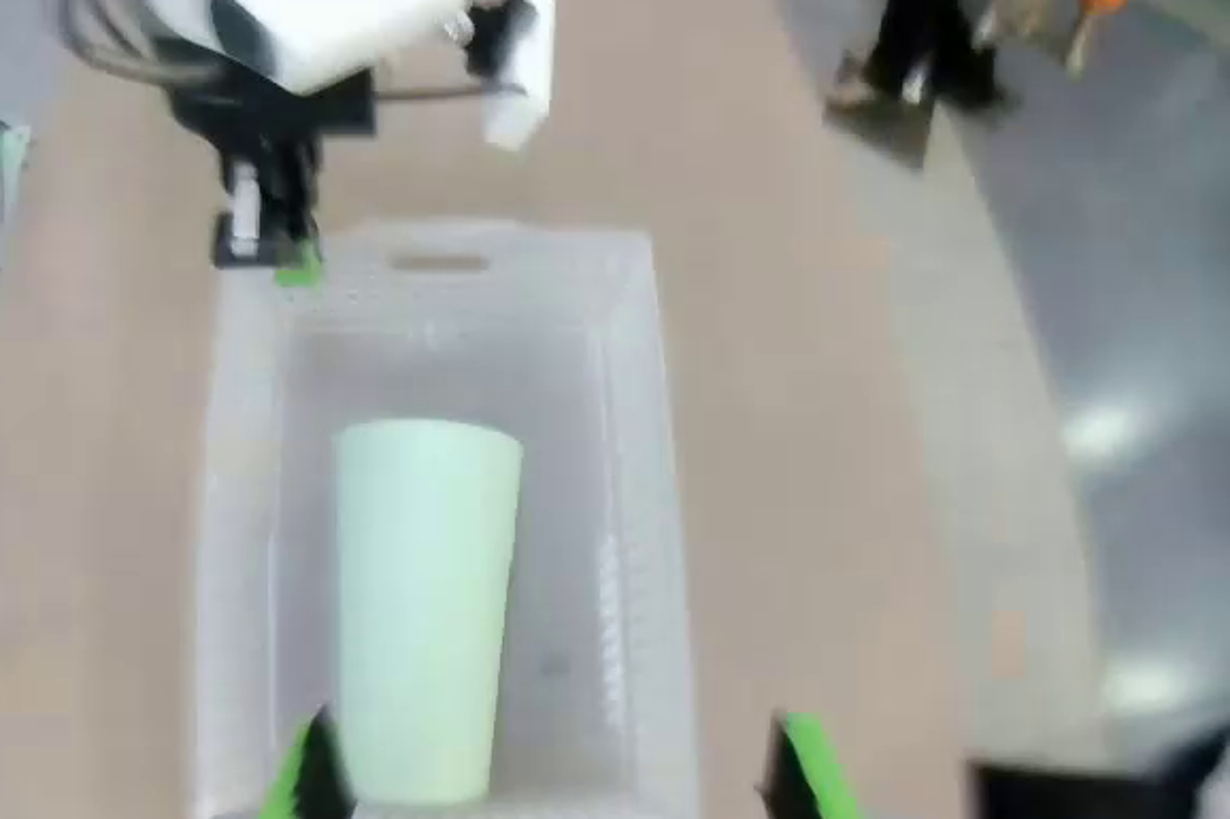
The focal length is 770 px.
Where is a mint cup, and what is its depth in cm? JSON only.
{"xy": [428, 490], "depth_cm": 30.1}
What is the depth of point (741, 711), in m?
0.392
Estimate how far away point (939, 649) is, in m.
0.411
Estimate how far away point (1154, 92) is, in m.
1.876
